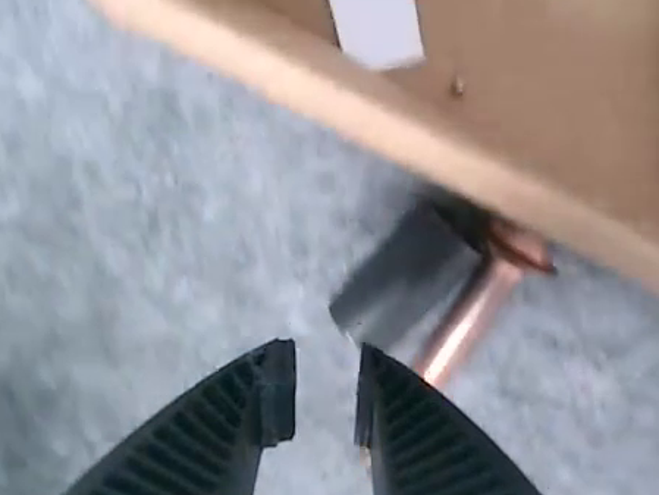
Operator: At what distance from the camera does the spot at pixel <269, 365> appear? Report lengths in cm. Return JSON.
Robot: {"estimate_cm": 11.7}
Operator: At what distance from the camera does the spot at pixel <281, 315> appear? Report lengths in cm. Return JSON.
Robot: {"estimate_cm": 16.5}
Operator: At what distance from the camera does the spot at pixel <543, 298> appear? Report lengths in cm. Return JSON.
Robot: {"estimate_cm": 15.9}
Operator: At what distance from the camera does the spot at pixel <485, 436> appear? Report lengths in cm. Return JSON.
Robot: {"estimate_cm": 10.0}
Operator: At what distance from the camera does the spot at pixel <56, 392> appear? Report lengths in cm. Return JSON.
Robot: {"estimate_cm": 17.6}
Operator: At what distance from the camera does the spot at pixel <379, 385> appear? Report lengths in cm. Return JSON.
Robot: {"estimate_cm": 11.7}
